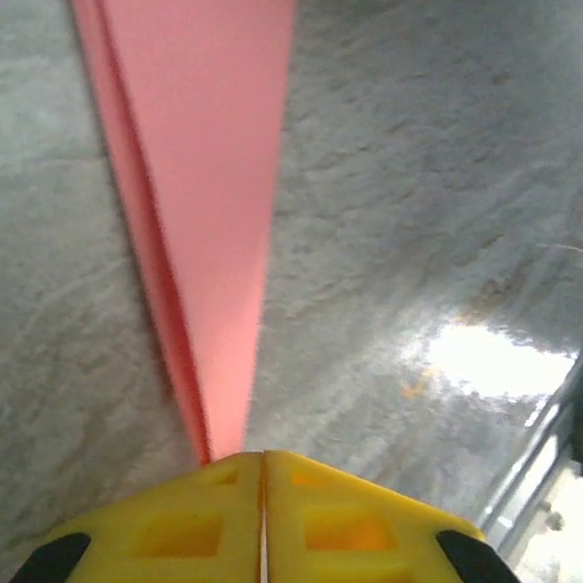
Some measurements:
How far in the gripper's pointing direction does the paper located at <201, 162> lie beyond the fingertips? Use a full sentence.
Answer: Along the tool axis, the paper located at <201, 162> sits beyond the tool tip by 1.5cm.
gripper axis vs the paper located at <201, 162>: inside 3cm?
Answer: no
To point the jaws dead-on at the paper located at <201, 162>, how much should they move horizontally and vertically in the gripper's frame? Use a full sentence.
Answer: To line the gripper up with the paper located at <201, 162> in its own frame, it should move 1.0cm to the left and 5.3cm up.
